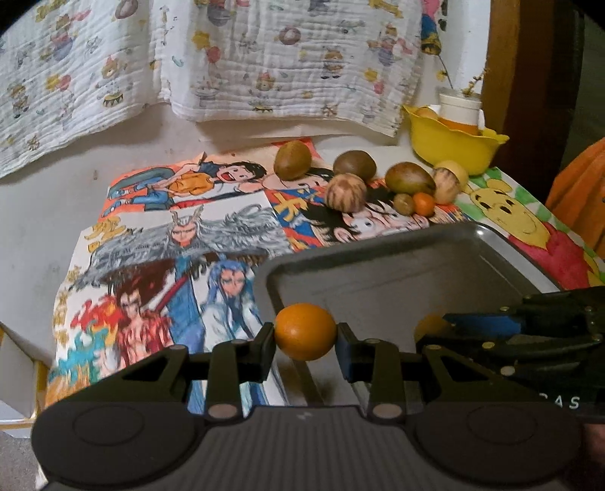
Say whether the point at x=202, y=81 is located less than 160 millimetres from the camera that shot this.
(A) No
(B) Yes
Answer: A
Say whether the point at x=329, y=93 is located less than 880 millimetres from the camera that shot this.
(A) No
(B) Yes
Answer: B
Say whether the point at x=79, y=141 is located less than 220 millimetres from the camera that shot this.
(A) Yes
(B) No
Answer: B
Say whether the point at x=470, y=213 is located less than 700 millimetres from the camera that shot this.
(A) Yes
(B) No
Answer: A
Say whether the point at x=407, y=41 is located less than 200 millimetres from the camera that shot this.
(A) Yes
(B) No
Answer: B
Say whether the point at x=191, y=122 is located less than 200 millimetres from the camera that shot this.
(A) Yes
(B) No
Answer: B
